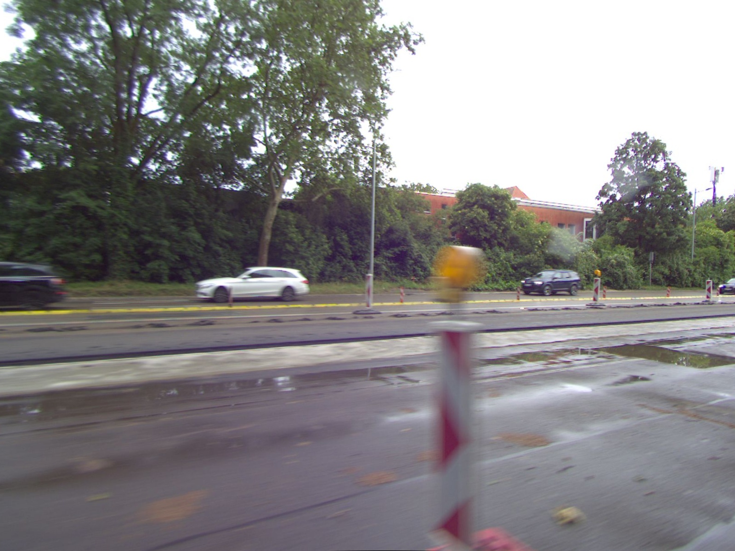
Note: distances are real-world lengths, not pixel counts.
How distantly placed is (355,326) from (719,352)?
25.2 feet

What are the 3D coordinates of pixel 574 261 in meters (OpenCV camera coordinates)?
(16.59, -1.03, 35.43)

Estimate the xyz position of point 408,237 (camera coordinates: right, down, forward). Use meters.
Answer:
(2.78, -2.45, 30.35)

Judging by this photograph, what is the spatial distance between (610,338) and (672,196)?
39.2 meters

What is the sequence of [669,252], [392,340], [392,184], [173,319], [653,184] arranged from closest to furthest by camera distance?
[392,340], [173,319], [392,184], [653,184], [669,252]

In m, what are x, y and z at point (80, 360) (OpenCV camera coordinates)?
(-4.34, 1.24, 7.08)

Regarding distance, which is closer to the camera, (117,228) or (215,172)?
(117,228)

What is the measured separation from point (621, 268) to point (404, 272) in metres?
21.1

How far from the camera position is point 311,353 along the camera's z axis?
26.5ft

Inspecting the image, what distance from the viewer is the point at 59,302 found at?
47.9 ft

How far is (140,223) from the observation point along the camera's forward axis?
21.5m

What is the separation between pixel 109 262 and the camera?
21188 millimetres

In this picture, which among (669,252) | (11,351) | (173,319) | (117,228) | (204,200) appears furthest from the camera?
(669,252)

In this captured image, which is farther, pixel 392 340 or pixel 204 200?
pixel 204 200

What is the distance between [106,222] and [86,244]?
121 cm

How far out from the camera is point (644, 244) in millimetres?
43159

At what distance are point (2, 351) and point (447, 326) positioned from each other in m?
7.84

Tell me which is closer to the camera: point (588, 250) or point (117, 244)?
point (117, 244)

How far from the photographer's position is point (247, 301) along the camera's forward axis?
57.2 ft

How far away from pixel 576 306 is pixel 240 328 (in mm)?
13581

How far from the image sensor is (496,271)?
3442cm

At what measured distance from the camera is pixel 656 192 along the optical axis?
43.2m

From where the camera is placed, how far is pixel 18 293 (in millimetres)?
14157
